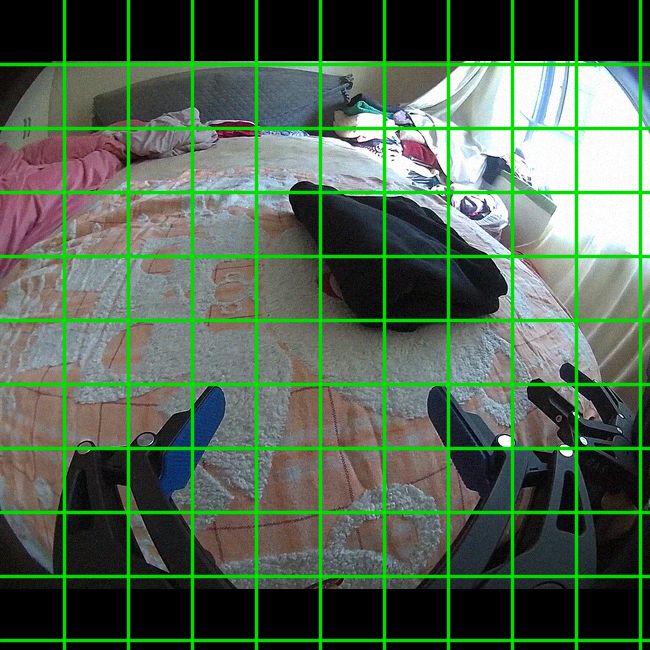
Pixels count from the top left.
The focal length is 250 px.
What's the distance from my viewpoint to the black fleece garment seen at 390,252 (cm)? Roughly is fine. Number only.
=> 18
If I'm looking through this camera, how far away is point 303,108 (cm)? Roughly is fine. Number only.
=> 143
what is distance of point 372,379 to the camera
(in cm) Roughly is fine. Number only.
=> 17
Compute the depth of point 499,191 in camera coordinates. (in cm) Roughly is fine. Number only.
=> 138
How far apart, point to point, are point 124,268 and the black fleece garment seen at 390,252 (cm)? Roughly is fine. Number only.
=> 28
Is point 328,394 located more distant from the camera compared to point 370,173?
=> Nope
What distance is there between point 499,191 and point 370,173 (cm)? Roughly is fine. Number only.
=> 145
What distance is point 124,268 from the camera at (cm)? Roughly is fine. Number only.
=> 21
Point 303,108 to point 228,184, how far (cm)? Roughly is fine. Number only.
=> 170
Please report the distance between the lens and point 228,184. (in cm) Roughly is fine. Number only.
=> 43
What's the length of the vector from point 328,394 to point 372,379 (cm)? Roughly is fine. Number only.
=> 3
